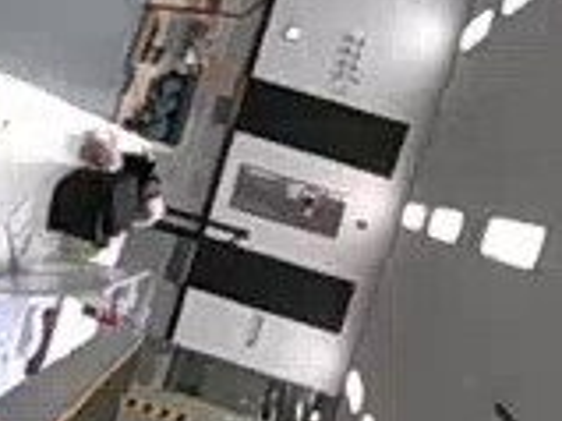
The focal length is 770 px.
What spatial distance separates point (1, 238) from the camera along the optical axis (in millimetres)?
1269

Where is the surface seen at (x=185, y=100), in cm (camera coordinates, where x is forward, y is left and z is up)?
(588.8, 73.0, 82.3)

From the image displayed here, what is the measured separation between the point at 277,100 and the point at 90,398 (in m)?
4.663

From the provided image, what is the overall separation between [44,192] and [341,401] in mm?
8619

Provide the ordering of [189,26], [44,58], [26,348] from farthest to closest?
1. [189,26]
2. [44,58]
3. [26,348]

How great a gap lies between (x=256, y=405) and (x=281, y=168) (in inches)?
118.58

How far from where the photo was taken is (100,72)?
401.0cm

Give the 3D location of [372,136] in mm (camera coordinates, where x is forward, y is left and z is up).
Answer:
(9722, -1132, 909)

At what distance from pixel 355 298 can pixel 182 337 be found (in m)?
2.237

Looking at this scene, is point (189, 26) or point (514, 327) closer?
point (514, 327)

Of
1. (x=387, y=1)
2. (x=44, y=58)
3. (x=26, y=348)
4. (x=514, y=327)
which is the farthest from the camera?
(x=387, y=1)

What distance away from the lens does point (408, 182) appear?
31.897 ft

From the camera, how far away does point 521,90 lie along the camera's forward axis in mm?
6264

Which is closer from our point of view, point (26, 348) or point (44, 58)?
point (26, 348)

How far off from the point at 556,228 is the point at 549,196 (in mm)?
331

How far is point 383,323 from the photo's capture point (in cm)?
865.0

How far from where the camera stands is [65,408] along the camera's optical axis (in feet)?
18.598

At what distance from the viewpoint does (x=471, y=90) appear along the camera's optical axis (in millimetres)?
8073

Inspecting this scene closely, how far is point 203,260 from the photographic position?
31.312ft

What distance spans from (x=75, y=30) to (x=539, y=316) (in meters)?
2.885

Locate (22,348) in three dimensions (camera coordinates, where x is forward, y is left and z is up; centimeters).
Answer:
(153.3, 53.1, -28.3)

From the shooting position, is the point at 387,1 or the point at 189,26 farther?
the point at 387,1

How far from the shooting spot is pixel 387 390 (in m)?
7.420
